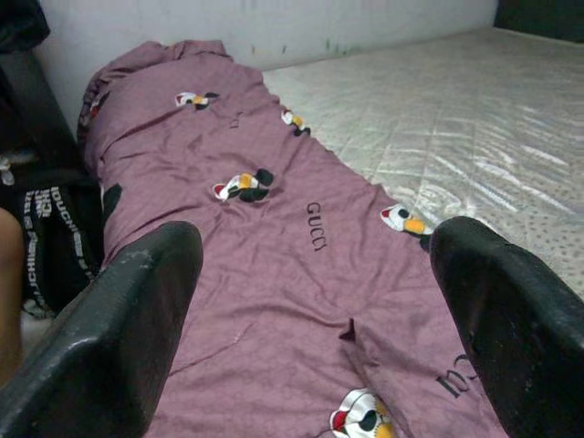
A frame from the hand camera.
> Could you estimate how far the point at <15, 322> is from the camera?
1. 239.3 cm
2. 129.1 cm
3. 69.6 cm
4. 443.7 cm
3. 69.6 cm
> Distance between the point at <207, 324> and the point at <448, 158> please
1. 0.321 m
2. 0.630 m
2. 0.630 m
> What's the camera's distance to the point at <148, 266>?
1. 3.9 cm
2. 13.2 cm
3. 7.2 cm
3. 7.2 cm
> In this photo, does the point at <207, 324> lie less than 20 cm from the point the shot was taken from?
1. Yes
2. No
2. No
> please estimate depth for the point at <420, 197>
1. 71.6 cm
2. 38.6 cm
1. 71.6 cm
